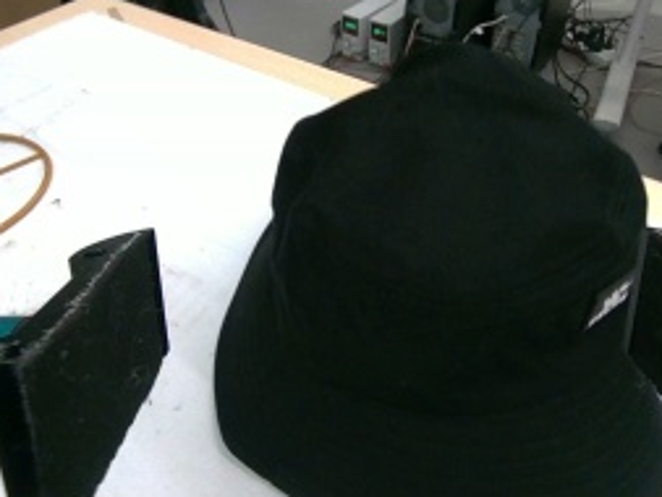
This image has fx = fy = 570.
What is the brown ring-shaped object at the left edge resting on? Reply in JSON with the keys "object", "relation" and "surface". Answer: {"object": "brown ring-shaped object", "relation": "on", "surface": "white tabletop"}
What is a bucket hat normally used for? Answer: It is worn on the head to give shade from the sun.
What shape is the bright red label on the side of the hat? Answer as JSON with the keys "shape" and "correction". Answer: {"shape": null, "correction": "The label on the hat is not bright red; it is dark with white markings."}
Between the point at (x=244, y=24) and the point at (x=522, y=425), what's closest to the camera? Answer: the point at (x=522, y=425)
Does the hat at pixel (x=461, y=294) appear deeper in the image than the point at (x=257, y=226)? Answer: nope
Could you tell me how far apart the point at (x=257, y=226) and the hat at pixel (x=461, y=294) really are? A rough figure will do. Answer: approx. 243 millimetres
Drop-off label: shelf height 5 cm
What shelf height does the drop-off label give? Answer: 5 cm
